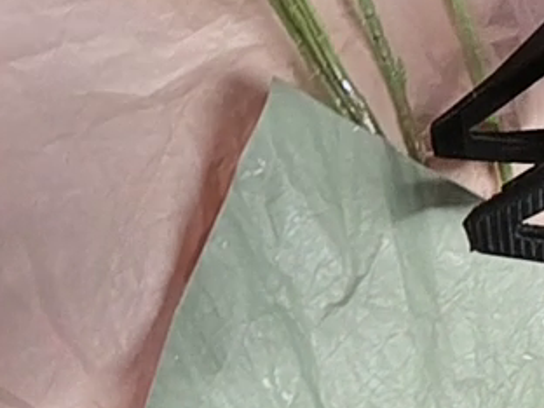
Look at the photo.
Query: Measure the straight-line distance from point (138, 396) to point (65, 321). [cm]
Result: The actual distance between point (138, 396) and point (65, 321) is close to 3.5 cm.
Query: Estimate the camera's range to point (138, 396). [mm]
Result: In this image, the depth of point (138, 396) is roughly 186 mm.
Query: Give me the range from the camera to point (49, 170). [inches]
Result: The distance from the camera to point (49, 170) is 7.2 in.
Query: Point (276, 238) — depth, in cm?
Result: From the lens, point (276, 238) is about 21.6 cm away.
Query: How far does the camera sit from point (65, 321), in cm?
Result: The estimated depth of point (65, 321) from the camera is 17.9 cm.
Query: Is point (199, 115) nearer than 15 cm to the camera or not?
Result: No
